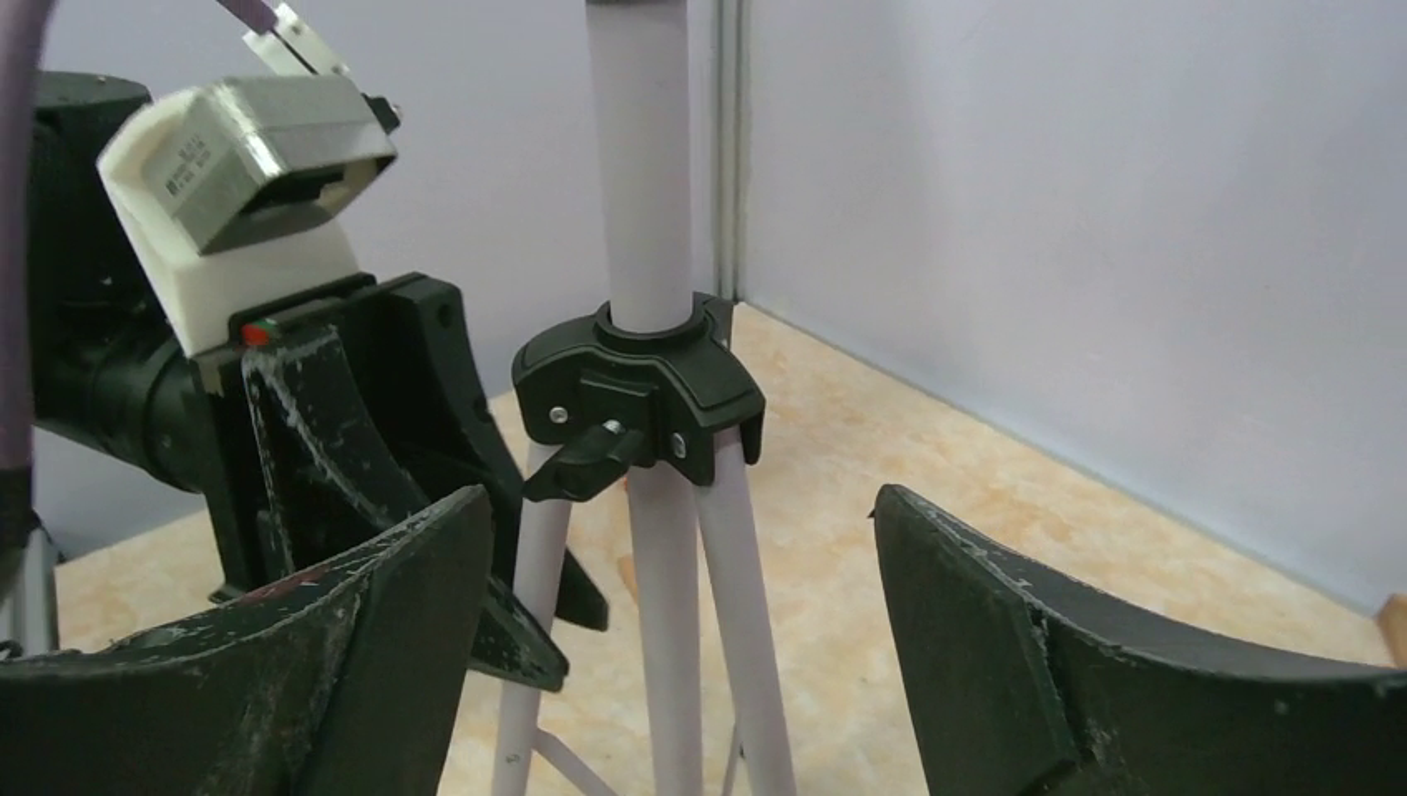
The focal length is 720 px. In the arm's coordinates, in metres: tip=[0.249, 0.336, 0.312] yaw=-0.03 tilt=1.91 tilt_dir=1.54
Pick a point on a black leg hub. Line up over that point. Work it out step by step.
Black leg hub: pixel (628, 397)
Going straight down, the gripper lands: below the picture
Offset right in the picture ≈ -0.013 m
Offset up in the picture ≈ 0.022 m
Picture right, in the arm's axes = (cos(yaw), sin(yaw)) = (cos(-0.03), sin(-0.03)) = (1.000, -0.030)
Picture up, in the arm's axes = (-sin(yaw), cos(yaw)) = (0.030, 1.000)
Move = offset right * picture right + offset up * picture up = -0.013 * (1.000, -0.030) + 0.022 * (0.030, 1.000) = (-0.012, 0.022) m
New position = tip + move = (0.249, 0.336) + (-0.012, 0.022) = (0.237, 0.358) m
Distance to move = sqrt((-0.012)^2 + 0.022^2) = 0.025 m
Already lined up (within 0.02 m)? 0.025 >= 0.02, so no
